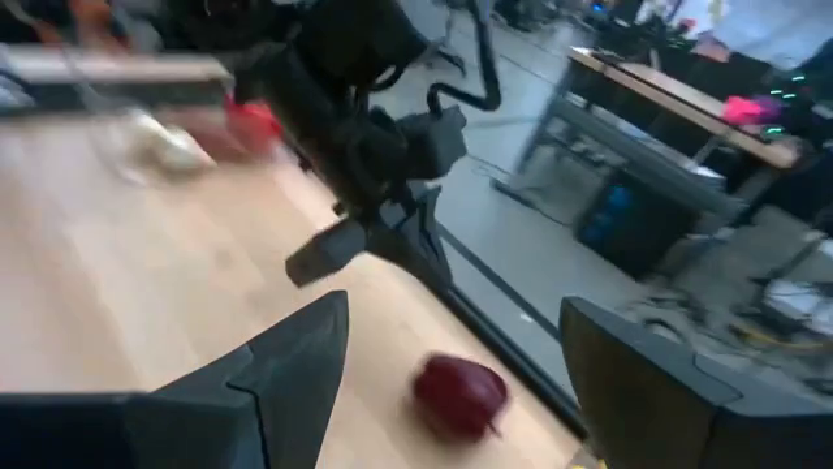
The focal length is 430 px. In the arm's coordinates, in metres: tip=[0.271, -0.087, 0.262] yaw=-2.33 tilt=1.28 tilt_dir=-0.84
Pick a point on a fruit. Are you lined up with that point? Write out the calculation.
Fruit: at (458, 394)
Going straight down, the gripper lands: below the picture
Gap right in the picture ~ 0.077 m
Gap up in the picture ~ 0.124 m
Picture right, in the arm's axes = (cos(yaw), sin(yaw)) = (cos(-2.33), sin(-2.33)) = (-0.688, -0.725)
Picture up, in the arm's axes = (-sin(yaw), cos(yaw)) = (0.725, -0.688)
Move = gap right * picture right + gap up * picture up = 0.077 * (-0.688, -0.725) + 0.124 * (0.725, -0.688) = (0.037, -0.141) m
Target = tip + move = (0.271, -0.087) + (0.037, -0.141) = (0.308, -0.228) m
Distance to move = sqrt(0.037**2 + (-0.141)**2) = 0.146 m
Lined up (within 0.02 m)? 0.146 >= 0.02, so no
